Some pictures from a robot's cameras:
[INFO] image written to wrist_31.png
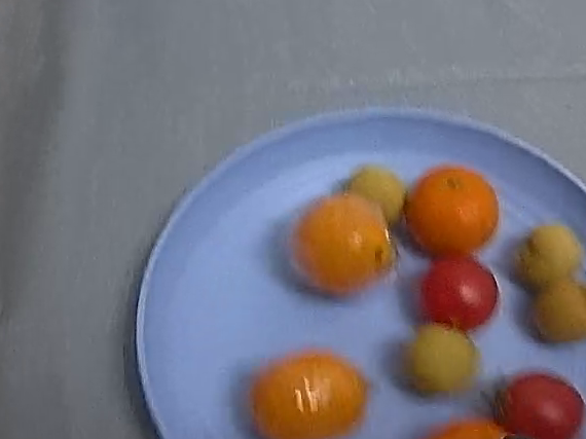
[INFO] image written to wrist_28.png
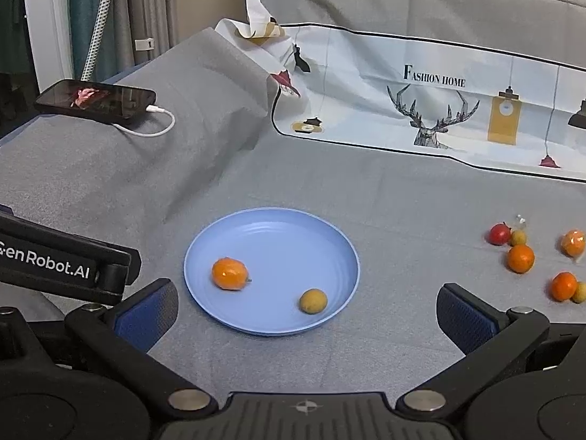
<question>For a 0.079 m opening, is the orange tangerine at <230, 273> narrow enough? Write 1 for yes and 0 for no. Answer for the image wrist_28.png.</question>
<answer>1</answer>
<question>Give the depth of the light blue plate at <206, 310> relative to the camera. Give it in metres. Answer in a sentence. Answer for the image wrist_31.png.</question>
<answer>It's 0.295 m away.</answer>
